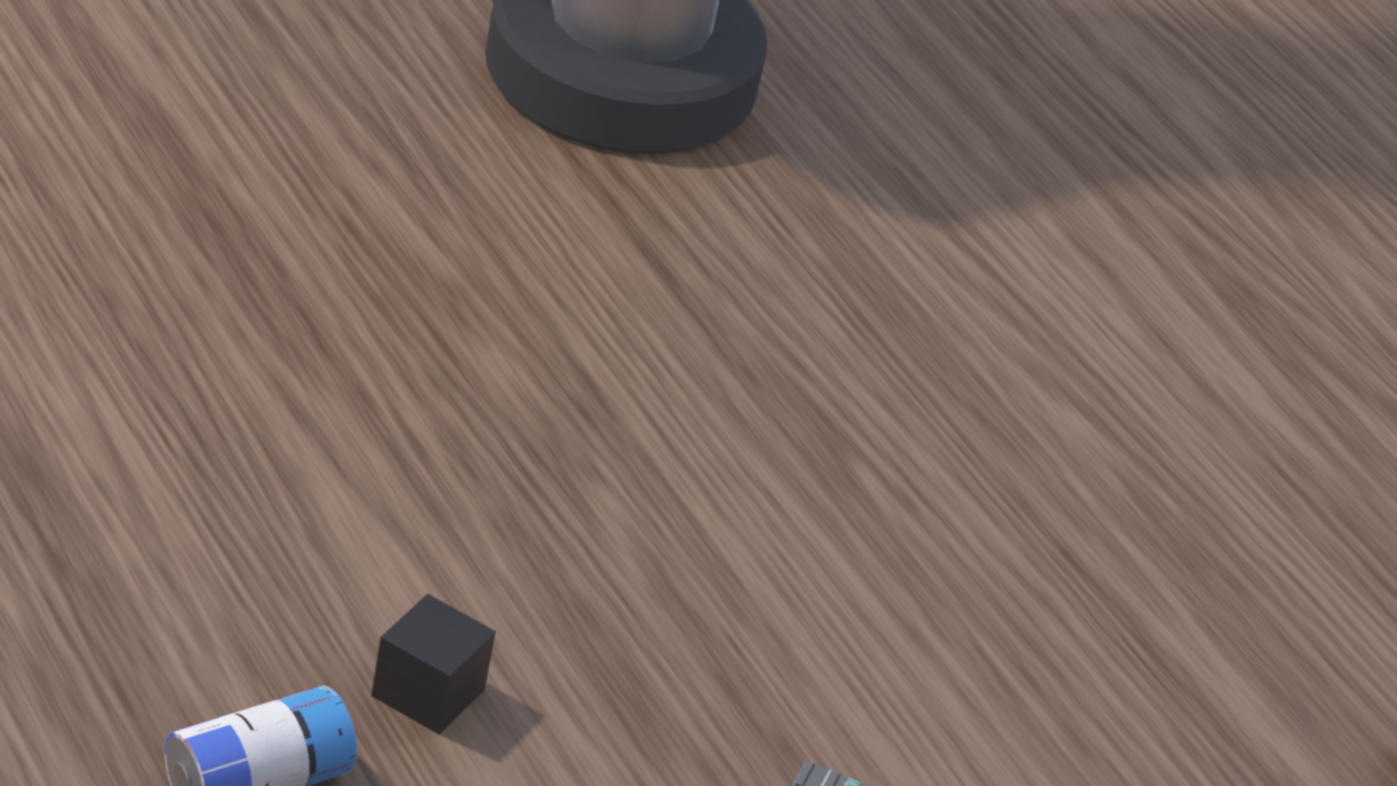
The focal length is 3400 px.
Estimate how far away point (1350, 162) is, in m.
1.679
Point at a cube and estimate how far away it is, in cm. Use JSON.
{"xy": [433, 663], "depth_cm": 125.4}
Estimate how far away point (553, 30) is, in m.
1.582
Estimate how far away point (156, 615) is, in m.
1.292
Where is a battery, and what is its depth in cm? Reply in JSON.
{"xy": [266, 744], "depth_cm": 120.9}
